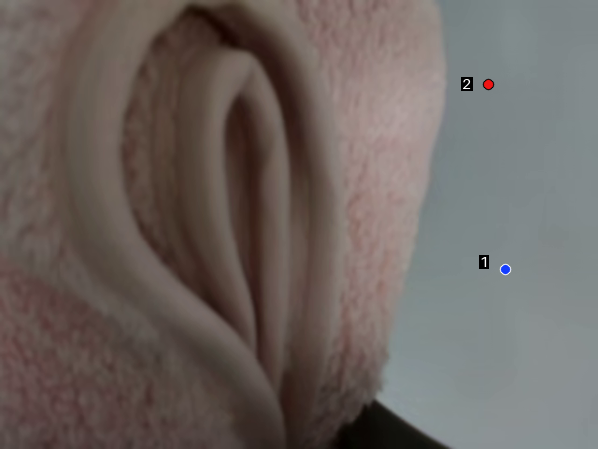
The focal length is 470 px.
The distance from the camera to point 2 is 418 mm.
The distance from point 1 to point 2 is 167 mm.
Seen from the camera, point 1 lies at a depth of 427 mm.
